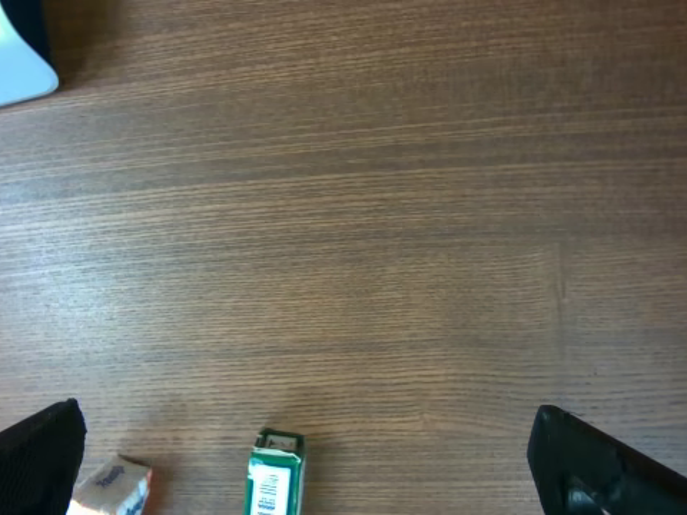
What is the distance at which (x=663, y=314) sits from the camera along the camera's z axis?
258 millimetres

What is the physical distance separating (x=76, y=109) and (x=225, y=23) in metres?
0.102

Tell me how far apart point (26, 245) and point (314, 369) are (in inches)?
7.33

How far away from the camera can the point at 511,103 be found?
26.2 cm

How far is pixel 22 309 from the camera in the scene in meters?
0.260

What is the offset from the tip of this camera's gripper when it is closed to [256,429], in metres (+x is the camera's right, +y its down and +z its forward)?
(-0.041, 0.062, 0.163)

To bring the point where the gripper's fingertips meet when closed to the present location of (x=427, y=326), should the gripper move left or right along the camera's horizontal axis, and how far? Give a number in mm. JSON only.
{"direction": "right", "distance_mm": 53}

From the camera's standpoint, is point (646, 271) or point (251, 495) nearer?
point (251, 495)

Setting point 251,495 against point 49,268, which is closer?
point 251,495

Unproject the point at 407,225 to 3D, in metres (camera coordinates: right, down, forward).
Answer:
(0.035, -0.018, 0.260)

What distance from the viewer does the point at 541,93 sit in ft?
0.859

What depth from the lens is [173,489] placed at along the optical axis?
0.842 ft

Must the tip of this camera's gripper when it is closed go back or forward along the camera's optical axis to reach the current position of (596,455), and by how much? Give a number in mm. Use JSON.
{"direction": "back", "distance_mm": 17}

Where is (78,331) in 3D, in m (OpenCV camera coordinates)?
(-0.156, 0.043, 0.259)

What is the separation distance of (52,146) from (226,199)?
11.2 centimetres

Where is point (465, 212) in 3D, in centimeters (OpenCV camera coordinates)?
(6.6, -2.5, 26.0)

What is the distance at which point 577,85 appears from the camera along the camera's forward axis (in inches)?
10.31

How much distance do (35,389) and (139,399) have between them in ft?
0.212

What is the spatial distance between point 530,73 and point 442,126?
55 mm

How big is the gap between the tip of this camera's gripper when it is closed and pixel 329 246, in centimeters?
17.0

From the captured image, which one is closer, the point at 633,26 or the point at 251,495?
the point at 251,495

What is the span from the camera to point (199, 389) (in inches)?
10.17

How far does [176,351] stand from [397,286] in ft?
0.427

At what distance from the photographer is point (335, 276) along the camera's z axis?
260 mm

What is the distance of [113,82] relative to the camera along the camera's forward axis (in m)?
0.264
